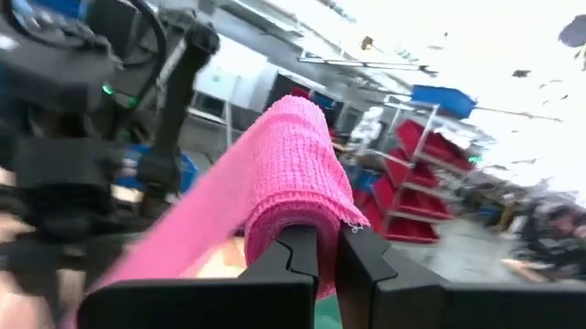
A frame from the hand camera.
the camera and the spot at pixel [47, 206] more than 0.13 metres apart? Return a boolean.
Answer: true
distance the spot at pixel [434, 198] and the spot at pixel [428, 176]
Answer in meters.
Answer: Going straight from the spot at pixel [434, 198] to the spot at pixel [428, 176] covers 0.4 metres.
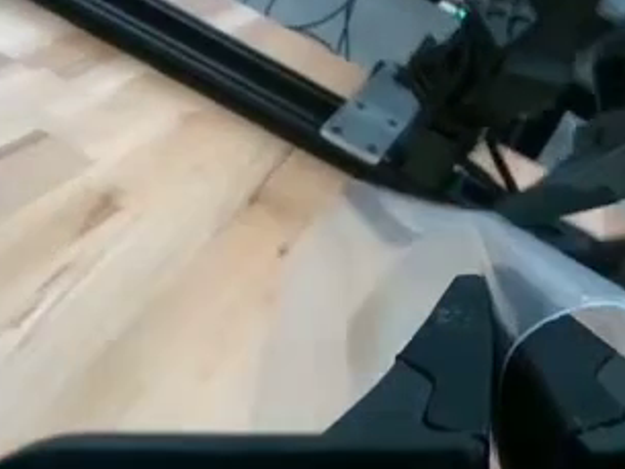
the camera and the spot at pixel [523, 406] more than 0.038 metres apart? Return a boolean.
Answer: true
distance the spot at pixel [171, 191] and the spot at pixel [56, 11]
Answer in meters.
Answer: Going straight from the spot at pixel [171, 191] to the spot at pixel [56, 11] covers 0.2 metres.
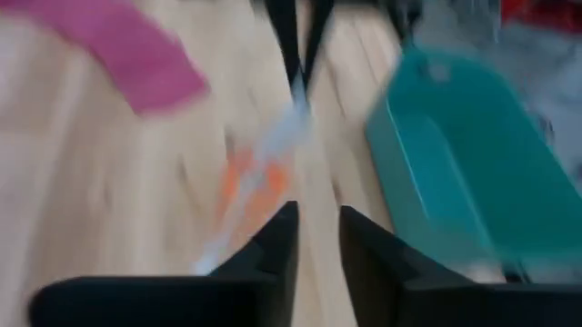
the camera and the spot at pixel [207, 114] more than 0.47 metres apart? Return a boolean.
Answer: false
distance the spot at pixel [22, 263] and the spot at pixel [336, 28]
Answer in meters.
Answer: Going straight from the spot at pixel [22, 263] to the spot at pixel [336, 28] covers 0.5 metres.
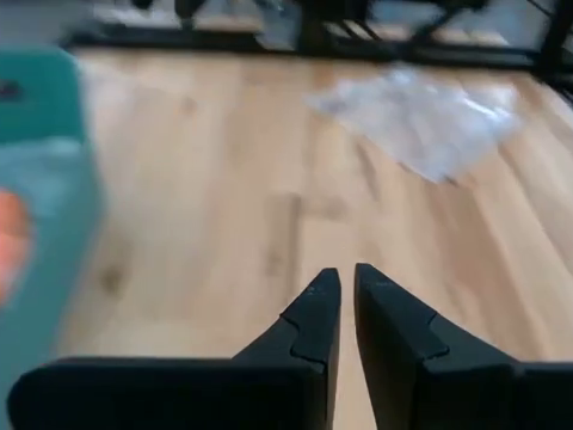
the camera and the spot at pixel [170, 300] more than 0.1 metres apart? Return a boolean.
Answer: true
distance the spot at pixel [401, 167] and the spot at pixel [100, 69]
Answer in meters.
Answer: Going straight from the spot at pixel [401, 167] to the spot at pixel [100, 69] covers 0.4 metres.
